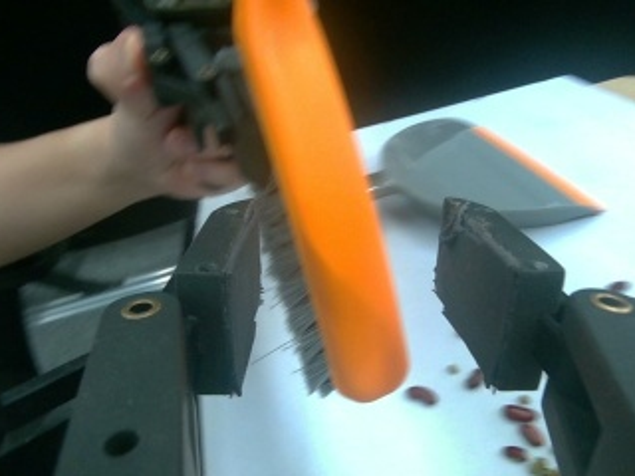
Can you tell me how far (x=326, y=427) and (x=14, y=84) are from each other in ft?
3.262

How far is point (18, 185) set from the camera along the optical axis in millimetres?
297

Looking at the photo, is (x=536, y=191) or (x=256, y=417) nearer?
(x=256, y=417)

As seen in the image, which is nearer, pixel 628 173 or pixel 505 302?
pixel 505 302

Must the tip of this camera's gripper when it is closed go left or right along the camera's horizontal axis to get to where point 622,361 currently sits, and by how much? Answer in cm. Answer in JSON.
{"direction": "right", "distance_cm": 3.0}

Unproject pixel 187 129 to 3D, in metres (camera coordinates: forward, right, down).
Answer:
(0.228, -0.069, -0.057)

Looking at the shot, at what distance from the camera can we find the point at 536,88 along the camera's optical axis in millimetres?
537

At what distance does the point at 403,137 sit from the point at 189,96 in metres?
0.303

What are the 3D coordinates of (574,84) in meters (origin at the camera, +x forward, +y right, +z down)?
(0.532, 0.320, -0.192)

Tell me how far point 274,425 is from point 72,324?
1.270m

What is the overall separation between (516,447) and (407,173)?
254mm

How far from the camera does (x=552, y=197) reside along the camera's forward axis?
368mm

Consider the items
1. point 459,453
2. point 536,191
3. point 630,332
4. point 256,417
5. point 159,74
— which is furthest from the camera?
point 536,191

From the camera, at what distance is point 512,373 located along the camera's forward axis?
7.6 centimetres

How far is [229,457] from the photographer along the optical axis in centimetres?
24.1

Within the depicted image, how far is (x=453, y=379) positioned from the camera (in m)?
0.258

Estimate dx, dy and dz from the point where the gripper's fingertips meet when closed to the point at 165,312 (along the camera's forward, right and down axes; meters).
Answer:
(-0.038, -0.035, 0.006)

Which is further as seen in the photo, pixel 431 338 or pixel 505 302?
pixel 431 338

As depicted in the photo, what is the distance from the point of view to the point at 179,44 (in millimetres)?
180

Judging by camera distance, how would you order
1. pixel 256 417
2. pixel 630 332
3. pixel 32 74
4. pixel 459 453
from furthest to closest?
pixel 32 74, pixel 256 417, pixel 459 453, pixel 630 332

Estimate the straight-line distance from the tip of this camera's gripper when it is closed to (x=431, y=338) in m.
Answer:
0.192

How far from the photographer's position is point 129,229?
1.469 meters

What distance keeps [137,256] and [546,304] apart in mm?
1514

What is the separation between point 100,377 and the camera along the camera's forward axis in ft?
0.200

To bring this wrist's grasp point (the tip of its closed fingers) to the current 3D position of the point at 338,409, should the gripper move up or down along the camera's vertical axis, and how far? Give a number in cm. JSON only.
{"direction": "down", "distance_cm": 9.5}

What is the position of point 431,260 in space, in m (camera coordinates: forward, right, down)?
(0.337, 0.089, 0.018)

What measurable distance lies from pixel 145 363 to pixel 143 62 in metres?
0.150
